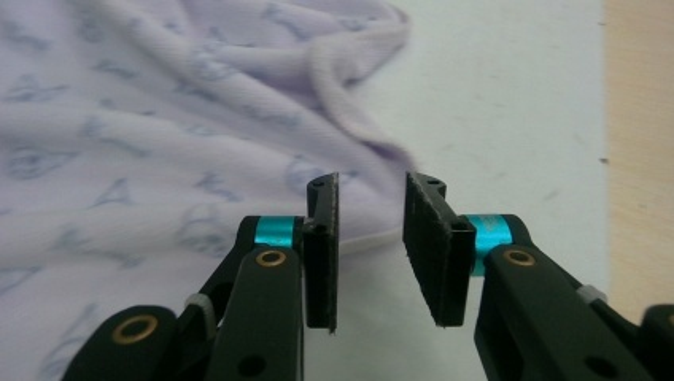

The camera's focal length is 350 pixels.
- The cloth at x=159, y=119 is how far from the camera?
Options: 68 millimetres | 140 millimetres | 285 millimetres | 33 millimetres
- 140 millimetres
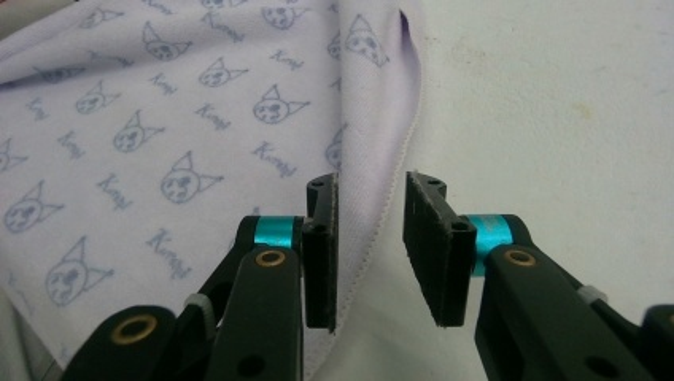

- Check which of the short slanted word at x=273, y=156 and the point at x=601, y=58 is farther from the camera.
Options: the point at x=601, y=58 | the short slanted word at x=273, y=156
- the point at x=601, y=58
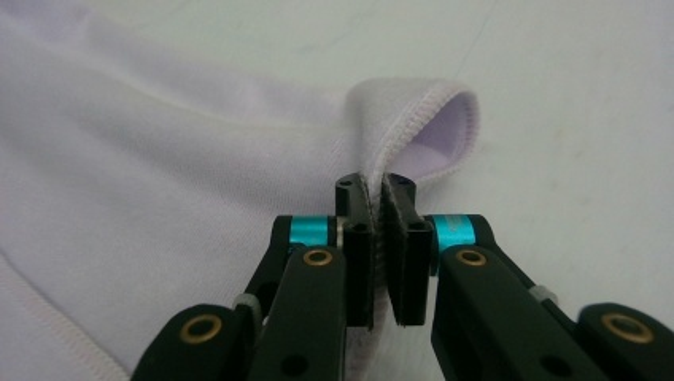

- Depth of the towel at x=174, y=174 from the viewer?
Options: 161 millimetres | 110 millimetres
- 161 millimetres
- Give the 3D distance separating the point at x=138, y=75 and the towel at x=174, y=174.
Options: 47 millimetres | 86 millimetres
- 86 millimetres
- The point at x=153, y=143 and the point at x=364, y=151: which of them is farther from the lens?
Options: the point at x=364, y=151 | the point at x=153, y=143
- the point at x=153, y=143
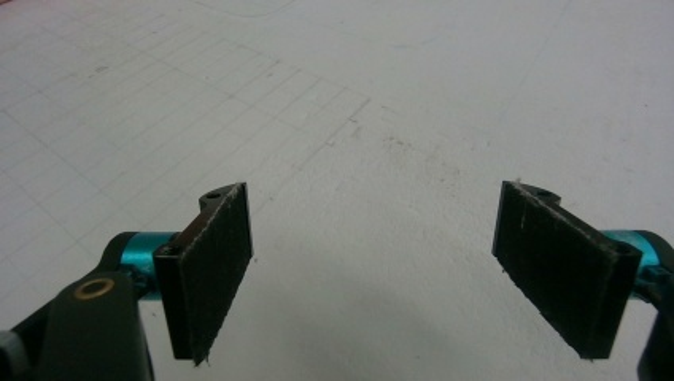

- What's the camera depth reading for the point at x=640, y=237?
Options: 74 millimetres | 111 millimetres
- 74 millimetres
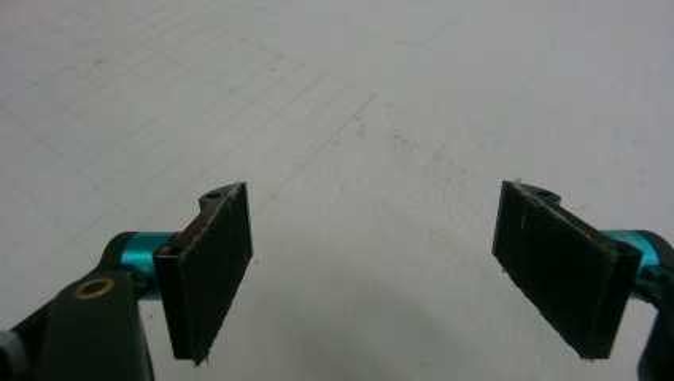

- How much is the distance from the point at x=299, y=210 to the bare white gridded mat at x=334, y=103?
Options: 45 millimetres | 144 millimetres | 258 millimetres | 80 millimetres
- 80 millimetres
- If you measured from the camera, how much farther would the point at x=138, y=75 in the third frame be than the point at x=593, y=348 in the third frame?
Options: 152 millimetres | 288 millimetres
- 152 millimetres
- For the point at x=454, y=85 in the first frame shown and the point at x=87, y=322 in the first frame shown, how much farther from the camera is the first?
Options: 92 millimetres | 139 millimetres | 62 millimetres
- 92 millimetres
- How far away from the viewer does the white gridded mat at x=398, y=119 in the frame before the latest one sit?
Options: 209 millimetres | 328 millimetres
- 209 millimetres
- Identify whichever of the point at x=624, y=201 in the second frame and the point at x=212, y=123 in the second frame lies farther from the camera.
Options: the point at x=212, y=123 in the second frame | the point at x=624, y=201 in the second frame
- the point at x=212, y=123 in the second frame
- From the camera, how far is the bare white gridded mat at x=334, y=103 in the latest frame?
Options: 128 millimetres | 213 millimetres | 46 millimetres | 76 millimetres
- 213 millimetres
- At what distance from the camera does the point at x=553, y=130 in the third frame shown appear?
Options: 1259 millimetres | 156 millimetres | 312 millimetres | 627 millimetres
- 156 millimetres
